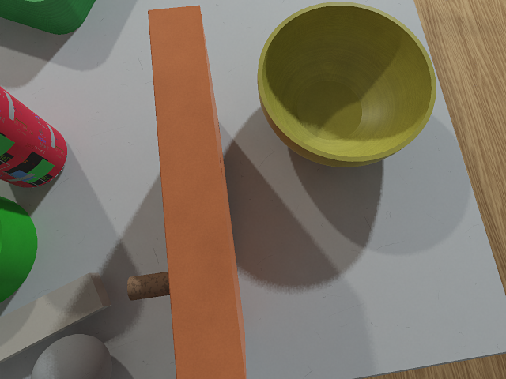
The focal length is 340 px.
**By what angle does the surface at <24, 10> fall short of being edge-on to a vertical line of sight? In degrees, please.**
0°.

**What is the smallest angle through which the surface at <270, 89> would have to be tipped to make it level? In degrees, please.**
55°.

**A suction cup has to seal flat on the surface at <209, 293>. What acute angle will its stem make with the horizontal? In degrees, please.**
90°.

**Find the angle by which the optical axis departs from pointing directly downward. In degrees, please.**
14°.

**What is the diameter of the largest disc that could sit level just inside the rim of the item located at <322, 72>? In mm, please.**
149 millimeters.

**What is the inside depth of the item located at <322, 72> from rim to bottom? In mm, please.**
62 millimeters.

